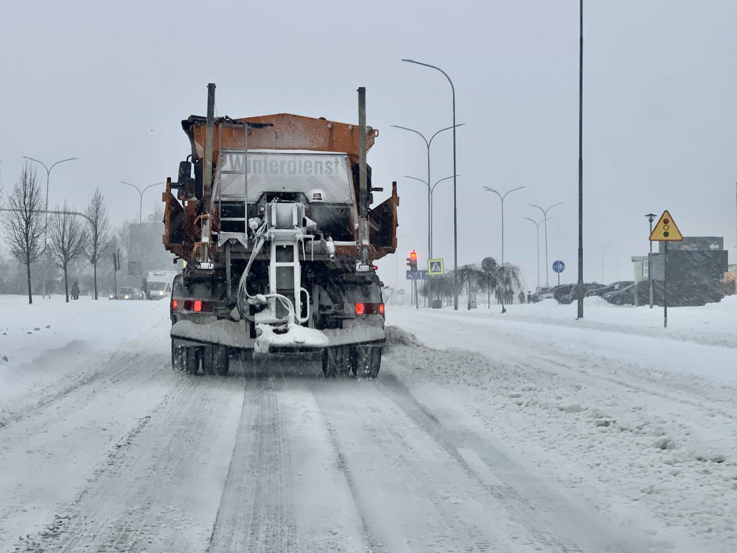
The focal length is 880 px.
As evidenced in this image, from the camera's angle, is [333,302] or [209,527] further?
[333,302]

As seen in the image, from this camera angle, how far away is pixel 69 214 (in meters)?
43.5

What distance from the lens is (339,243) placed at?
11086mm

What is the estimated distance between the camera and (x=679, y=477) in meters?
5.52

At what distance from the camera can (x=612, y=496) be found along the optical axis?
5.19 metres

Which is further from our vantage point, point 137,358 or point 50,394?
point 137,358

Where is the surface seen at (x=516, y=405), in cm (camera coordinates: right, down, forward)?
(148, 128, 875)

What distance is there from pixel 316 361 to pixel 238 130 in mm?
4002

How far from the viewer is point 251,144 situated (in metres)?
11.8

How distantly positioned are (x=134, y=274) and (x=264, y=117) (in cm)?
5764

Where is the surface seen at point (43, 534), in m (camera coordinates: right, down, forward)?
(-1.63, 1.29, 4.42)

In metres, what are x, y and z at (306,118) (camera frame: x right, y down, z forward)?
(-0.87, -2.20, 12.23)

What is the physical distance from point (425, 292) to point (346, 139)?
62.1 m

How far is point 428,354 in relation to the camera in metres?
14.8

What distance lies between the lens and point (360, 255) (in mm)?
11023

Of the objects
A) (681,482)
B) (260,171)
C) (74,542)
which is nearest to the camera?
(74,542)

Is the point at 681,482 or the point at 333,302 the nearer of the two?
the point at 681,482

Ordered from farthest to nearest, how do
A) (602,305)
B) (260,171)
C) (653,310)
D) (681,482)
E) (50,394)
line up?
(602,305) > (653,310) > (260,171) > (50,394) > (681,482)

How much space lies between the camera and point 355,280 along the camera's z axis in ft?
36.3

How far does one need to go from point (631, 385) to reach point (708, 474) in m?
4.78

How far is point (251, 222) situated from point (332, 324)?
161 centimetres

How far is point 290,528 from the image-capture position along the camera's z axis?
14.9 feet

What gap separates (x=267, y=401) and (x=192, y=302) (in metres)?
2.14
